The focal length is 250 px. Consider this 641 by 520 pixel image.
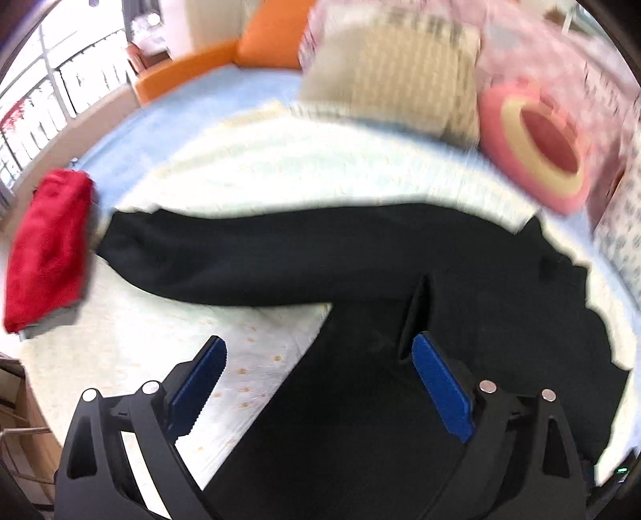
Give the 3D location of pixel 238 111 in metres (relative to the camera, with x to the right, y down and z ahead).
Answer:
(-0.194, -0.368, 0.478)

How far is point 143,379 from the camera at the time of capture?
0.644 feet

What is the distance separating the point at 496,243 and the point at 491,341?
14.6 cm

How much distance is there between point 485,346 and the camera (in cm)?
19.5

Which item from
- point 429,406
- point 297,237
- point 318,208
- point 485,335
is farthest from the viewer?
point 318,208

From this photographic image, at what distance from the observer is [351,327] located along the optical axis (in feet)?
0.692

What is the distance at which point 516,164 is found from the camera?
35.1cm

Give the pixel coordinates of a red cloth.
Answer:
(48,252)

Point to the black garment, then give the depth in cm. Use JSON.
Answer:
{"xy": [441, 280], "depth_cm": 23.2}

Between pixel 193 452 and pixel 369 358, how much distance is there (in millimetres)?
194

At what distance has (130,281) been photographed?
0.833ft

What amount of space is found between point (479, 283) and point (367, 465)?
0.716ft

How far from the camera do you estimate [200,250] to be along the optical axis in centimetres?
26.2

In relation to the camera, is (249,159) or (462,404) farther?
(249,159)

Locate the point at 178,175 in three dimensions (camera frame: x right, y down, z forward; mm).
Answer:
(-248, -157, 357)

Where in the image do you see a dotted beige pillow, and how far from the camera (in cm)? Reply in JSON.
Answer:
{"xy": [393, 80], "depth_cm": 35.2}

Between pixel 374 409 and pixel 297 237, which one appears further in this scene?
pixel 297 237

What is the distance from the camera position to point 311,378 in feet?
0.622

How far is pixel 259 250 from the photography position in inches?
10.28

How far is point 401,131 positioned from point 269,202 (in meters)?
0.333
